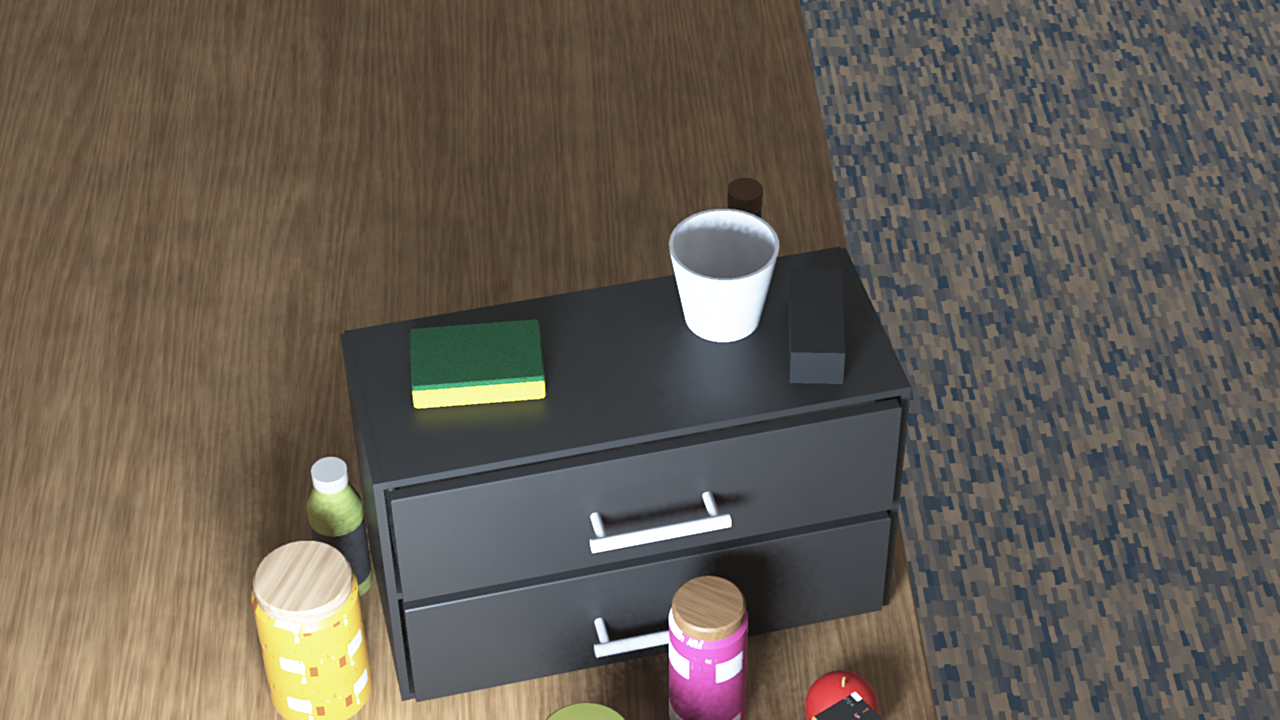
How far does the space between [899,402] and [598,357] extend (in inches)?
9.60

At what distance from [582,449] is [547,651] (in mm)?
225

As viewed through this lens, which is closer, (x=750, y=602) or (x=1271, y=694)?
(x=750, y=602)

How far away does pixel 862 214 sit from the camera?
12.272 feet

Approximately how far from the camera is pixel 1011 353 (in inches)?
137.78

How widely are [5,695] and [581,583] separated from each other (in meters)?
0.506

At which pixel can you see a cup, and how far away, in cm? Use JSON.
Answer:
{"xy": [723, 257], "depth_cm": 187.0}

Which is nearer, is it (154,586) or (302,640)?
(302,640)

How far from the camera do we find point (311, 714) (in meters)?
1.884

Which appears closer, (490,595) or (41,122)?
(490,595)

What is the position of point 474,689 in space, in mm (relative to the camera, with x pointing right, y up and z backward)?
(-139, -277, -1916)

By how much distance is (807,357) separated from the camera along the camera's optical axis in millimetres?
1792

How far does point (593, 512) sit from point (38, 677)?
0.520 meters

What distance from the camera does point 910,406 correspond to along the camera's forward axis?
341.9cm

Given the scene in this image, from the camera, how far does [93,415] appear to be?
7.123ft

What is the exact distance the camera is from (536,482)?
1762 mm

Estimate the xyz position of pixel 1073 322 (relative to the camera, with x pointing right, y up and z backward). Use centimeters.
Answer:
(67.5, 5.8, -354.8)

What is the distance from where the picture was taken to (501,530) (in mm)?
1790
